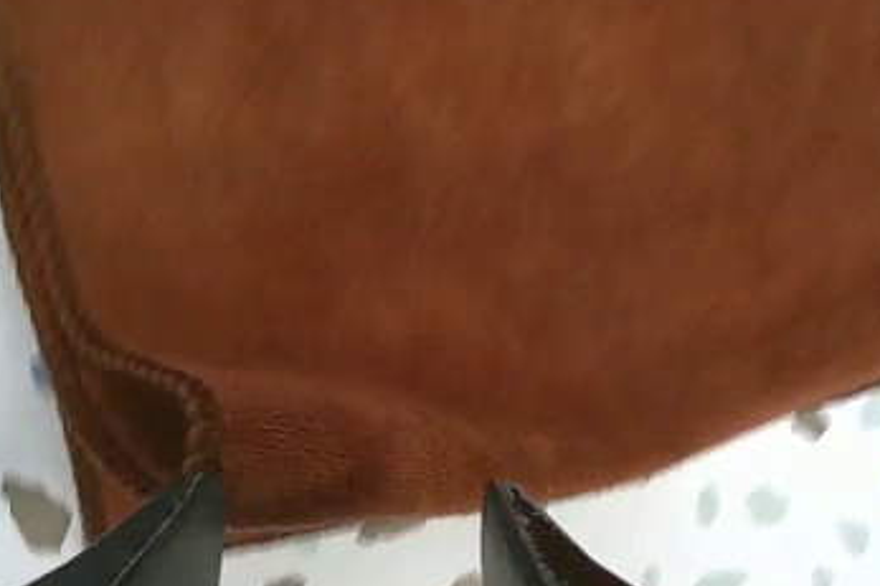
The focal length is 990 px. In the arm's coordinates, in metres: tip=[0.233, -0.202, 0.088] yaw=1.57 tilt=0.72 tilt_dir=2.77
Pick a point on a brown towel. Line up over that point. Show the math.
Brown towel: at (541, 112)
Going straight down, the gripper lands at: (283, 421)
Offset right in the picture ≈ 0.062 m
Offset up in the picture ≈ 0.060 m
Picture right, in the arm's axes = (cos(yaw), sin(yaw)) = (cos(1.57), sin(1.57)) = (0.001, 1.000)
Picture up, in the arm's axes = (-sin(yaw), cos(yaw)) = (-1.000, 0.001)
Move = offset right × picture right + offset up × picture up = 0.062 × (0.001, 1.000) + 0.060 × (-1.000, 0.001) = (-0.060, 0.062) m
Goal = tip + move = (0.233, -0.202) + (-0.060, 0.062) = (0.173, -0.140) m
Distance to move = √((-0.060)² + 0.062²) = 0.086 m
Lined up before moving (within 0.02 m)? 0.086 ≥ 0.02, so no
